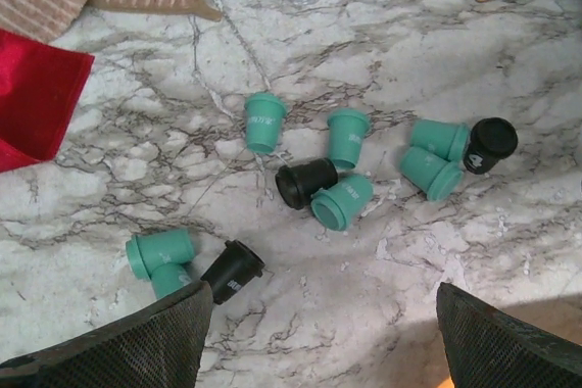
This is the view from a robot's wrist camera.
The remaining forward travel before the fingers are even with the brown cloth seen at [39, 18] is 32.1 centimeters.
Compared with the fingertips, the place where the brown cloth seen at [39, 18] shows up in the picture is higher.
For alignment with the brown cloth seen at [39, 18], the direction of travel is left.
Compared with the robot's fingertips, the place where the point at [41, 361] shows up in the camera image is lower.
